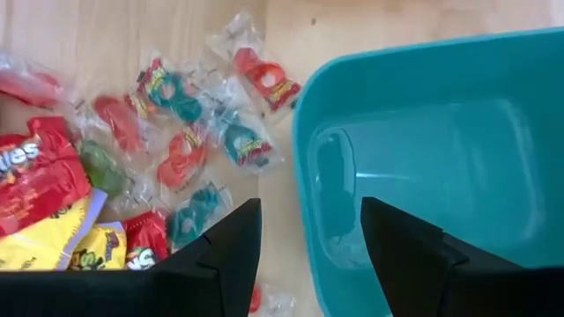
Which way should I jog the tool to line it up with the teal bin located at (x=441, y=167), left or right?
A. left
B. right
B
I need the approach-axis distance from the fingertips to the teal bin located at (x=441, y=167).
A. 16.0 centimetres
B. 11.0 centimetres
B
